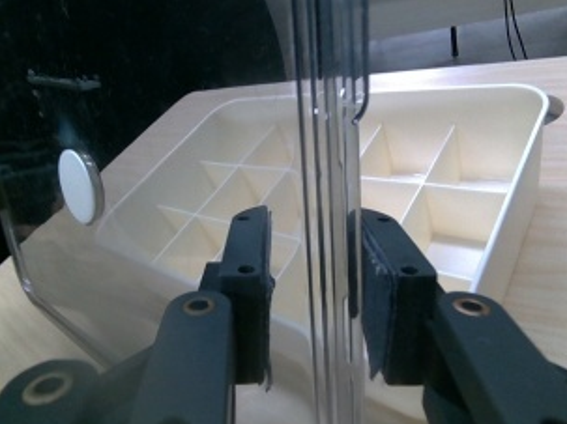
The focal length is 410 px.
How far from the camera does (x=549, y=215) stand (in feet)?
0.873

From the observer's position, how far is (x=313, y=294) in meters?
0.087

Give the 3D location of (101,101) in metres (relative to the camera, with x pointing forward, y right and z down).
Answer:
(0.199, -0.090, -0.054)

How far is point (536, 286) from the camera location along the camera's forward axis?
23.6 cm

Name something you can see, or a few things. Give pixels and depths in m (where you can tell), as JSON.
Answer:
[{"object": "knob", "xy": [79, 185]}, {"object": "tray", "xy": [440, 169], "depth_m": 0.281}]

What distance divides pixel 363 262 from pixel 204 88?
9.8cm

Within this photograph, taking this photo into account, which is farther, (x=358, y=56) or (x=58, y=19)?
(x=58, y=19)

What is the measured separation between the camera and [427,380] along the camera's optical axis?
0.076 meters

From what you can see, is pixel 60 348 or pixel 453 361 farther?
pixel 60 348

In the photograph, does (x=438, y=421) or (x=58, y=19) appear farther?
(x=58, y=19)

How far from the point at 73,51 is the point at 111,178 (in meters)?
0.066

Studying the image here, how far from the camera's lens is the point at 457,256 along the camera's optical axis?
0.880 feet

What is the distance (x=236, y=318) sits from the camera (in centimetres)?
7.6

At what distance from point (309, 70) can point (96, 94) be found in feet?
0.530

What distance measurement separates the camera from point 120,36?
0.182m

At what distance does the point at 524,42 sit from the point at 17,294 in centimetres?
172.2

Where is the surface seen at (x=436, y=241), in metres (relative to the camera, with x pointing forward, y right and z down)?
(0.281, 0.105, 0.021)

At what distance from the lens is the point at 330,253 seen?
8.5cm
